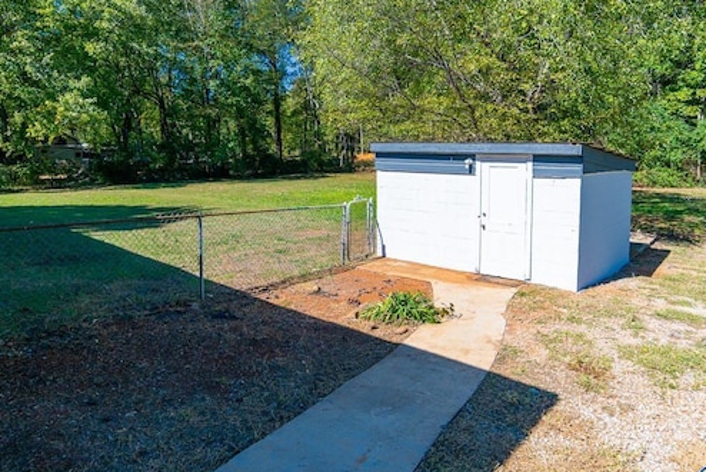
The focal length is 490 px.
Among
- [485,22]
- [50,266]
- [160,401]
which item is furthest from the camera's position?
[485,22]

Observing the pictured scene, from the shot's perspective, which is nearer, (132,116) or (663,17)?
(663,17)

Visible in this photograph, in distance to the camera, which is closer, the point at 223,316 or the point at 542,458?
the point at 542,458

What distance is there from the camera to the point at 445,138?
1240 centimetres

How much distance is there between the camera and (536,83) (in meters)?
10.4

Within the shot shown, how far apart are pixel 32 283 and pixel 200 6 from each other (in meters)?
27.4

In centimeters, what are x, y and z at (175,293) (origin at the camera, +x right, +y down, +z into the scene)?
(-248, 80, 705)

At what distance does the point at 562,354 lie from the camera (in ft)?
16.3

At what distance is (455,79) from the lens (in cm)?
1130

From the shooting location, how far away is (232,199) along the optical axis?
19.3 m

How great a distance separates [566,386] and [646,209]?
50.7ft

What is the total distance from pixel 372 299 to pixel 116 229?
8898 millimetres

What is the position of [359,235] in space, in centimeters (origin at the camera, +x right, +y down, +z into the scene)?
(16, -3, 1159)

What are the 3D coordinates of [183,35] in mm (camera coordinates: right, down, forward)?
(-10445, -12443, 30160)

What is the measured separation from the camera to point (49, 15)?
23.4 m

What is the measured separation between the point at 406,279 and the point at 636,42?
7.38 metres

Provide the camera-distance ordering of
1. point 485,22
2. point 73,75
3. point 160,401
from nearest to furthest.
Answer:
point 160,401 → point 485,22 → point 73,75

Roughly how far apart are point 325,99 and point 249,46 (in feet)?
67.6

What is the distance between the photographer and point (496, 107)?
10.8 metres

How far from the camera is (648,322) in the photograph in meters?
5.88

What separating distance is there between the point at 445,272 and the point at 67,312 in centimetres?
545

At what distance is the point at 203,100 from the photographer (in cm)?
3202

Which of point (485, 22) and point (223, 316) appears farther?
point (485, 22)
